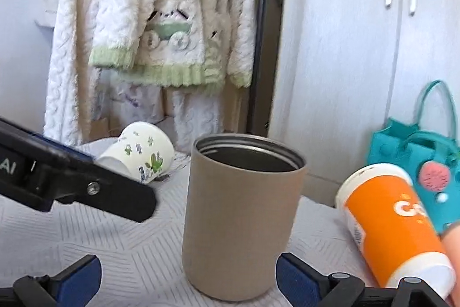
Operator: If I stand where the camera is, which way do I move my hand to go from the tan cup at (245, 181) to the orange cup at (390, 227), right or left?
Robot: right
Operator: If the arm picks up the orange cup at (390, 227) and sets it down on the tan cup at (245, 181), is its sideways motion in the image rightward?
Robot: no
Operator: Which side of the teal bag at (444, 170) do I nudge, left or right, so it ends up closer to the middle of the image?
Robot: right
